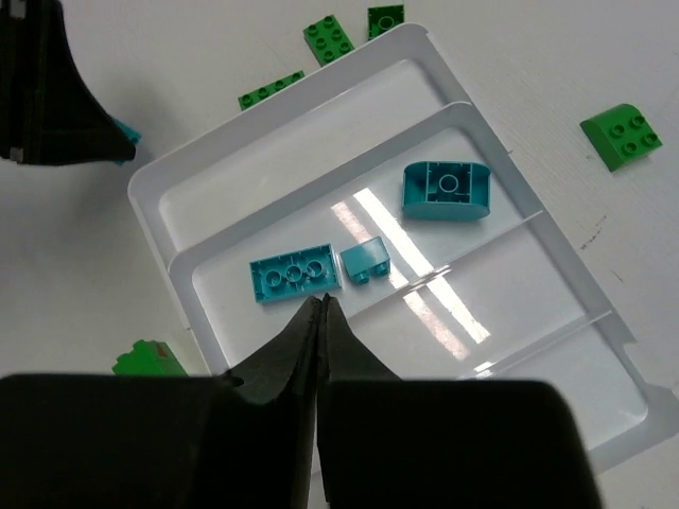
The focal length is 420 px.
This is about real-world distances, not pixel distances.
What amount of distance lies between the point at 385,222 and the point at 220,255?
0.457 ft

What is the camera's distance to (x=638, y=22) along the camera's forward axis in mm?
344

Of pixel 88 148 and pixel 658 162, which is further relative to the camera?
pixel 658 162

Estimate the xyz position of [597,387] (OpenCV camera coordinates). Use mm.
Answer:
(182, 90, 291)

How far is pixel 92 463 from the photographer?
1.17 inches

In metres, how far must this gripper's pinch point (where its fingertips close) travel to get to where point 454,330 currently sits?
0.19

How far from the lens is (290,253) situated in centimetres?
31.4

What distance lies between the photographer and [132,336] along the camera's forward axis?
346 millimetres

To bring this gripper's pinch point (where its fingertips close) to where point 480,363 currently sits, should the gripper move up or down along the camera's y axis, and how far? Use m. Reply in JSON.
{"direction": "down", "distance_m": 0.059}

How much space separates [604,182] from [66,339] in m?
0.46

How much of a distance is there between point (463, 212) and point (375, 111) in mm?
123

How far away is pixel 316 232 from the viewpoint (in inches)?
13.34

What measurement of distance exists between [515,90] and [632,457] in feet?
0.93

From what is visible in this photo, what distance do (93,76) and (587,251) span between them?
1.560ft

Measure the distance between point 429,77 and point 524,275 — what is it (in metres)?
0.18

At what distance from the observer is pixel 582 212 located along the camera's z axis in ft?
1.05

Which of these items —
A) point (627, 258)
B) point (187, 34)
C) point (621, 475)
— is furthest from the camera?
point (187, 34)

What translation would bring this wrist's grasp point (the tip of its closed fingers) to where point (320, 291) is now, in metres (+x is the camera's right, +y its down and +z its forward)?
(-0.008, 0.007, 0.171)

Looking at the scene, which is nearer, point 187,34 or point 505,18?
point 505,18

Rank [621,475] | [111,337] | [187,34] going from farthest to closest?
[187,34], [111,337], [621,475]

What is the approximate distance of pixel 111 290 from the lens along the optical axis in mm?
357

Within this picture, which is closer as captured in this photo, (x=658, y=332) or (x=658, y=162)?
(x=658, y=332)

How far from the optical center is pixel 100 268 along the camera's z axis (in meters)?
0.36

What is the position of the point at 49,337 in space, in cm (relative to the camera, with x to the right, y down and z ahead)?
(-25.1, 6.7, 35.6)

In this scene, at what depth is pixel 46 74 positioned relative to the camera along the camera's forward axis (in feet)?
0.81

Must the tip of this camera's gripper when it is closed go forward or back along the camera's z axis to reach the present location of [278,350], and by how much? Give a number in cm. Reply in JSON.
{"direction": "back", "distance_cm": 5.5}

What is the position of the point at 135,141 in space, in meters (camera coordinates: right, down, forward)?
(-0.176, -0.103, 0.355)
